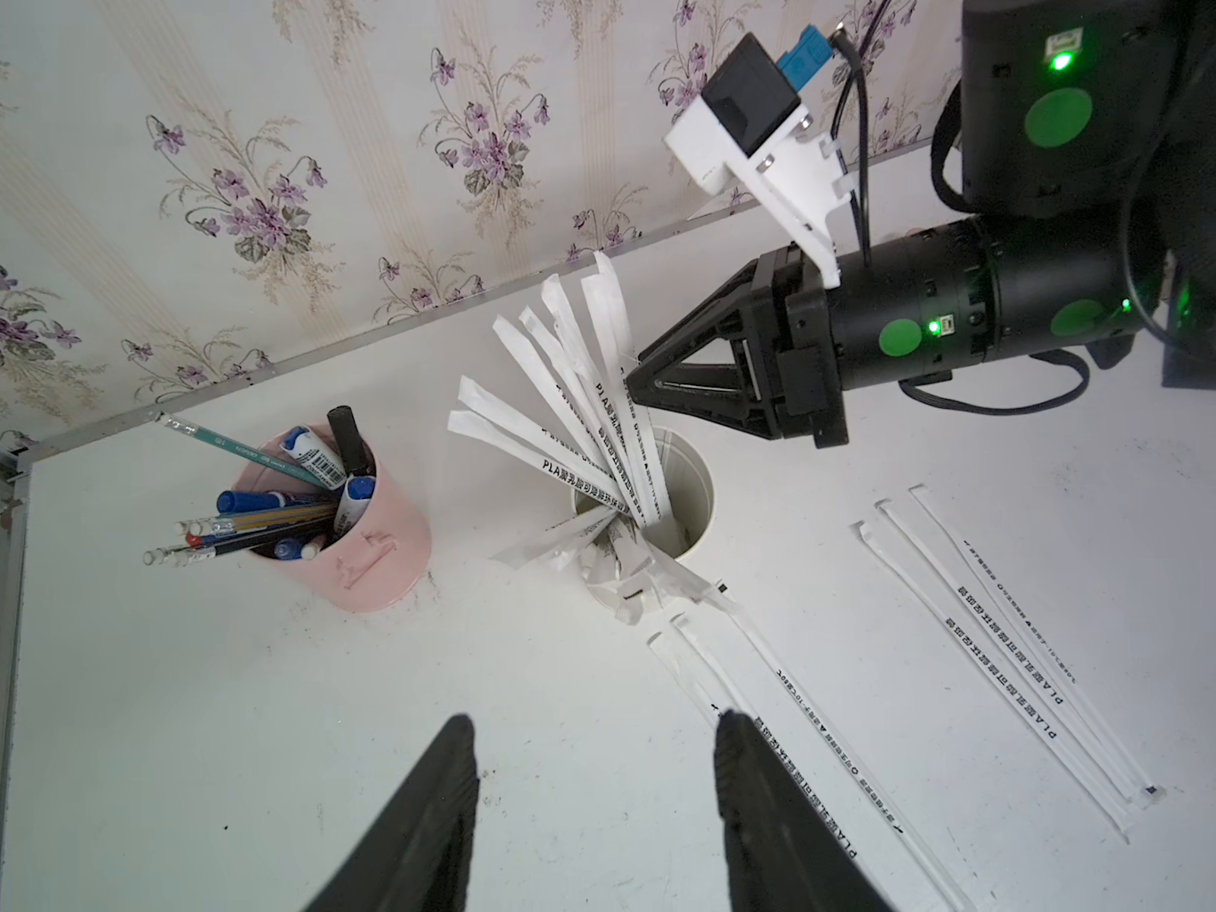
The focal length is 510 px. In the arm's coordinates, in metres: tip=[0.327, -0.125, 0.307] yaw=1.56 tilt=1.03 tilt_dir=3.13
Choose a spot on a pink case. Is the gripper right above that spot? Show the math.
Pink case: at (366, 571)
Going straight down, the gripper lands at: (604, 778)
Offset right in the picture ≈ -0.161 m
Offset up in the picture ≈ 0.110 m
Picture right, in the arm's axes = (cos(yaw), sin(yaw)) = (cos(1.56), sin(1.56)) = (0.011, 1.000)
Picture up, in the arm's axes = (-sin(yaw), cos(yaw)) = (-1.000, 0.011)
Move = offset right · picture right + offset up · picture up = -0.161 · (0.011, 1.000) + 0.110 · (-1.000, 0.011) = (-0.112, -0.160) m
Goal = tip + move = (0.327, -0.125) + (-0.112, -0.160) = (0.215, -0.285) m
Distance to move = √((-0.112)² + (-0.160)²) = 0.195 m
Lined up (within 0.02 m)? 0.195 ≥ 0.02, so no
